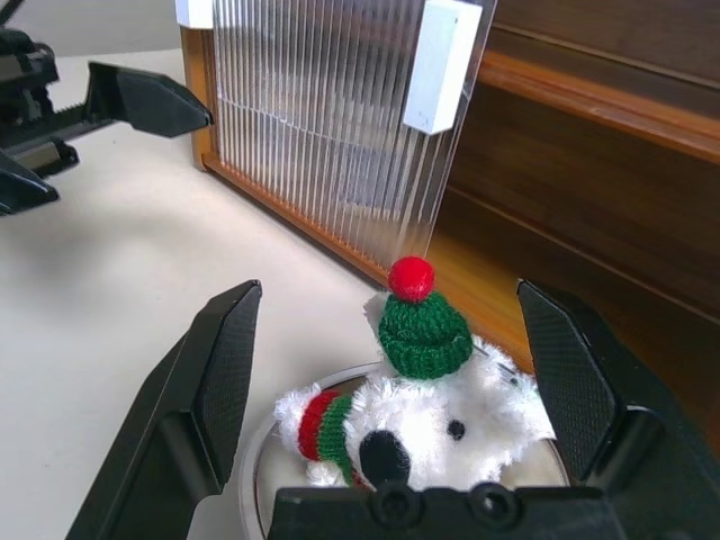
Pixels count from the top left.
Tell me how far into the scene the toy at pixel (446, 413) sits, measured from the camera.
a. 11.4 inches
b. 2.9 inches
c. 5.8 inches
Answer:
c
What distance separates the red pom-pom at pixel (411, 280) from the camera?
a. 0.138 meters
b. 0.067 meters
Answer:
a
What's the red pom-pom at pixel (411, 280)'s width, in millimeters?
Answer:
14 millimeters
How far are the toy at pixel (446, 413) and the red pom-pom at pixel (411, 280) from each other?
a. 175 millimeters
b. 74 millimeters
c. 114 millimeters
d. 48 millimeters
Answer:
d
